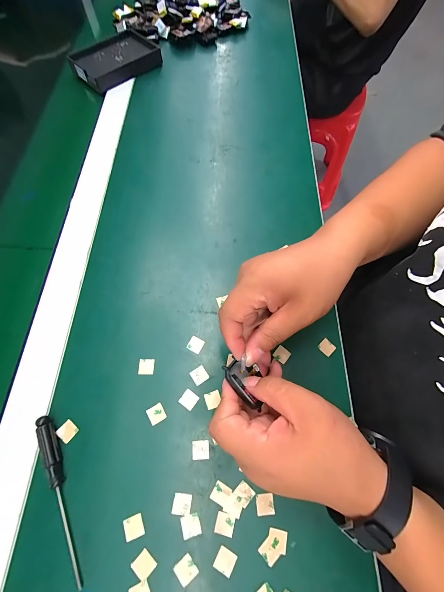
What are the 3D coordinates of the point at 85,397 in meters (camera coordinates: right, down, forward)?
(-0.135, 0.100, 0.260)

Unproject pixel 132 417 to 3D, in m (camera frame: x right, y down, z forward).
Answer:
(-0.087, 0.118, 0.256)

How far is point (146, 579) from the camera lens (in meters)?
0.211

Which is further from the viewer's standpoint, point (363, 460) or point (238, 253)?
point (238, 253)

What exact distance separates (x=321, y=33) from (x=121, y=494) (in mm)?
1165

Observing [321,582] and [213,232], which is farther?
[213,232]

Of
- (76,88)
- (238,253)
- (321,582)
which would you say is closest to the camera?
(321,582)

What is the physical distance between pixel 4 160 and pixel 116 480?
1.238m

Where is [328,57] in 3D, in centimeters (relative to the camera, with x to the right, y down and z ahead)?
(31.9, -71.5, 79.0)

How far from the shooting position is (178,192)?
14.44 inches

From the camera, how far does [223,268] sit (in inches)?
12.90

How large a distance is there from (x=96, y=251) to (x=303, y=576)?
37.6 centimetres

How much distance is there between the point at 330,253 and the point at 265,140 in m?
0.287

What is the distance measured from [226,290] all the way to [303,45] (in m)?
0.878

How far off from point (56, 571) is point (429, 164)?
19.75 inches

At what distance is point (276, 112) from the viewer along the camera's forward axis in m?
0.434

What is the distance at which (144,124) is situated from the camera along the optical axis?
1.372 feet

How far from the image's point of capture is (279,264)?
0.211 metres

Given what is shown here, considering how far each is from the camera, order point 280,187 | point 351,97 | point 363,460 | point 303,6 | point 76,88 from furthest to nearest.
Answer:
1. point 351,97
2. point 303,6
3. point 76,88
4. point 280,187
5. point 363,460

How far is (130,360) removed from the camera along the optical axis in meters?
0.276

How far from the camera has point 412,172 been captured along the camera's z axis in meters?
0.278

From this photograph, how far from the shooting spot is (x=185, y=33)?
504mm

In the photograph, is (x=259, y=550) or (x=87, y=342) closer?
(x=259, y=550)
